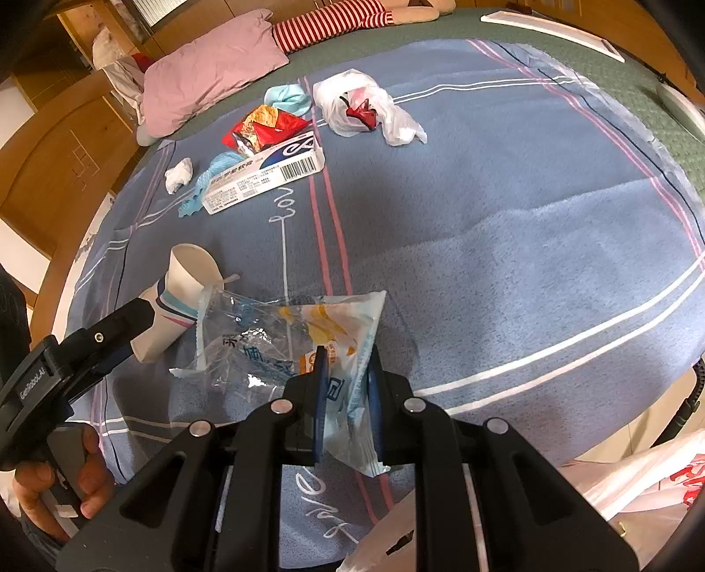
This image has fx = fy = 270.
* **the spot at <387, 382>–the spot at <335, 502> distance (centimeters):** 9.1
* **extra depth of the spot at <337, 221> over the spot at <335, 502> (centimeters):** 8.6
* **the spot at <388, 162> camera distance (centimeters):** 21.4
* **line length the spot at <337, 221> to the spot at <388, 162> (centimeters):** 7.4
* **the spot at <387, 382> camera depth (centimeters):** 8.9
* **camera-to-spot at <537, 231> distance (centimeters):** 14.4
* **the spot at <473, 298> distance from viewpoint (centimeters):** 14.0
